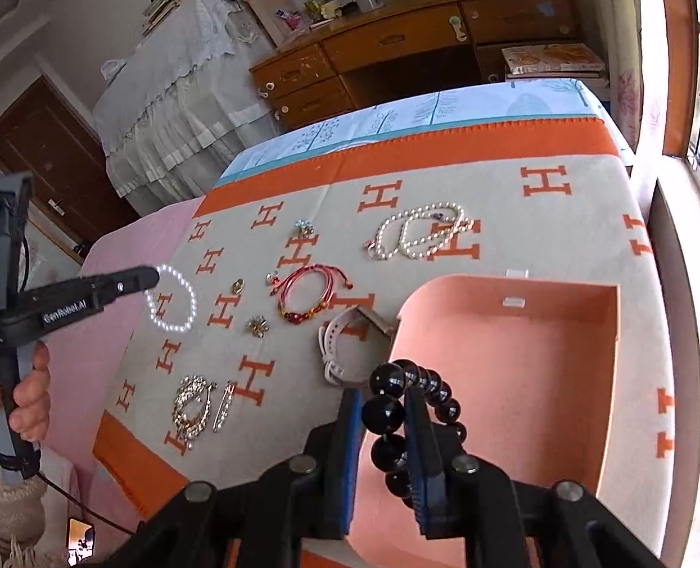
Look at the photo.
Answer this for the image: the spot at pixel (x=267, y=162) closer to the camera than the blanket at (x=549, y=236)?
Answer: nope
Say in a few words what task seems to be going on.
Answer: Sorting jewelry into a box
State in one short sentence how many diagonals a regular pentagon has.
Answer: A regular pentagon has five diagonals.
In this photo, does the spot at (x=223, y=404) lie less than 60 centimeters from the point the shot was taken from?
Answer: yep
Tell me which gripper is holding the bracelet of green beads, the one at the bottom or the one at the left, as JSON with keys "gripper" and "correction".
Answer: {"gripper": "bottom", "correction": "The beads of the bracelet it holds are black, not green."}
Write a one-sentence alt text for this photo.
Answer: Grippers hold beaded bracelets above a bed where jewelry is spread out on a cloth patterned with the letter H.
what is the distance from camera to the spot at pixel (x=412, y=78) minus the distance to the open peach box at (x=521, y=371)
Report lengths in cm.
Answer: About 99.3 centimeters.
